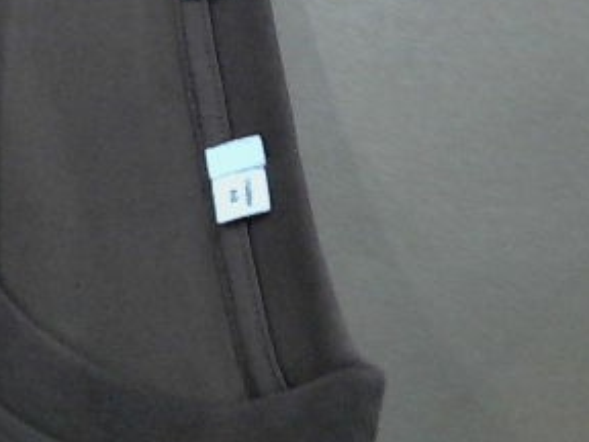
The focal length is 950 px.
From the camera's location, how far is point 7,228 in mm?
210

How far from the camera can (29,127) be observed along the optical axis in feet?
0.715

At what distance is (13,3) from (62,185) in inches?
2.05

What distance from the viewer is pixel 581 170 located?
217 millimetres

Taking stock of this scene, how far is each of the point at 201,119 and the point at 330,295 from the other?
50 mm

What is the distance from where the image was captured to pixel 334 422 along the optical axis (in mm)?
190

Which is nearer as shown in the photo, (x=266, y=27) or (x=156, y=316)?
(x=156, y=316)

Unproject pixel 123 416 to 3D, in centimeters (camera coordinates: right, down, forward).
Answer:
(-3.4, 3.9, 19.0)

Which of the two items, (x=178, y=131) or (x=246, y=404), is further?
(x=178, y=131)

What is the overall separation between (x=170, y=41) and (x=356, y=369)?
8.7 cm

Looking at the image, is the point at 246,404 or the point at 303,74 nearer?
the point at 246,404

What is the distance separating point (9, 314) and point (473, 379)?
0.097 metres

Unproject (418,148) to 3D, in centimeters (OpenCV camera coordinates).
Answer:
(2.7, -1.6, 21.6)

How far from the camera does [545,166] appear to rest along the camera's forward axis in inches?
8.53

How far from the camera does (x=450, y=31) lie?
0.226 meters

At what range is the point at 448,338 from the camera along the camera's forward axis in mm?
203

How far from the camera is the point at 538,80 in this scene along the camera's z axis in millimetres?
223

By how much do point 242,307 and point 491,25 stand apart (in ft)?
0.294

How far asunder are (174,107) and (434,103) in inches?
2.32

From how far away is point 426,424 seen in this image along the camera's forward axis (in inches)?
7.75

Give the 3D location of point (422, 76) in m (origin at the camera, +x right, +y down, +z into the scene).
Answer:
(0.029, -0.033, 0.222)
